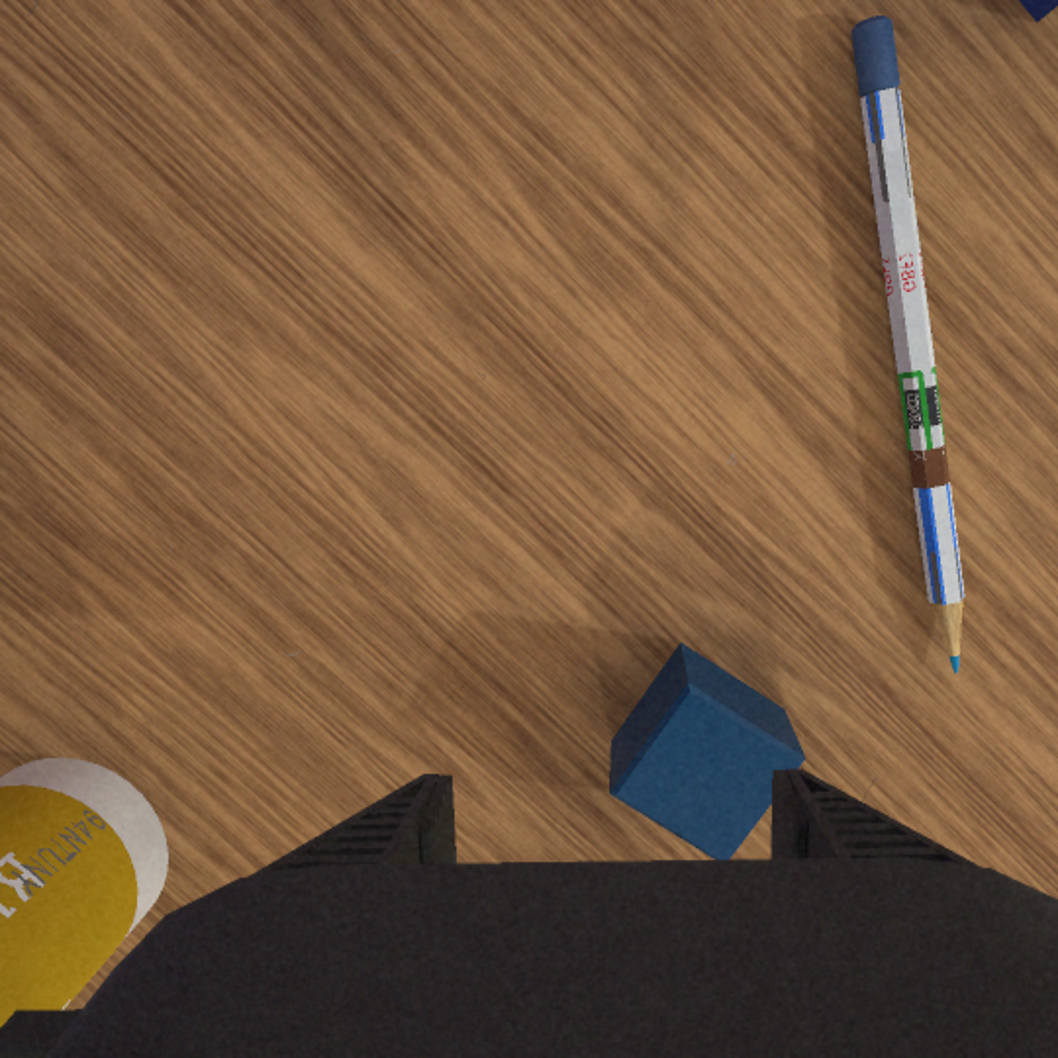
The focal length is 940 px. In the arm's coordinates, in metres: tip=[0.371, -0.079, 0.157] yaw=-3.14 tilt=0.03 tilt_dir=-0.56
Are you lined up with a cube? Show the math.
Cube: pixel (702, 753)
Where the gripper would land: (617, 664)
Offset right in the picture ≈ 0.017 m
Offset up in the picture ≈ -0.009 m
Picture right, in the arm's axes = (cos(yaw), sin(yaw)) = (cos(-3.14), sin(-3.14)) = (-1.000, -0.002)
Picture up, in the arm's axes = (-sin(yaw), cos(yaw)) = (0.002, -1.000)
Move = offset right × picture right + offset up × picture up = 0.017 × (-1.000, -0.002) + (-0.009) × (0.002, -1.000) = (-0.017, 0.009) m
New position = tip + move = (0.371, -0.079) + (-0.017, 0.009) = (0.354, -0.070) m
Length of the move = √((-0.017)² + 0.009²) = 0.019 m
Lined up (within 0.02 m)? 0.019 < 0.02, so yes
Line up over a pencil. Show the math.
Pencil: pixel (910, 322)
Where the gripper would land: (617, 664)
Offset right in the picture ≈ 0.062 m
Offset up in the picture ≈ 0.078 m
Picture right, in the arm's axes = (cos(yaw), sin(yaw)) = (cos(-3.14), sin(-3.14)) = (-1.000, -0.002)
Picture up, in the arm's axes = (-sin(yaw), cos(yaw)) = (0.002, -1.000)
Move = offset right × picture right + offset up × picture up = 0.062 × (-1.000, -0.002) + 0.078 × (0.002, -1.000) = (-0.062, -0.078) m
New position = tip + move = (0.371, -0.079) + (-0.062, -0.078) = (0.309, -0.157) m
Length of the move = √((-0.062)² + (-0.078)²) = 0.100 m
Lined up to begin with (within 0.02 m)? 0.100 ≥ 0.02, so no
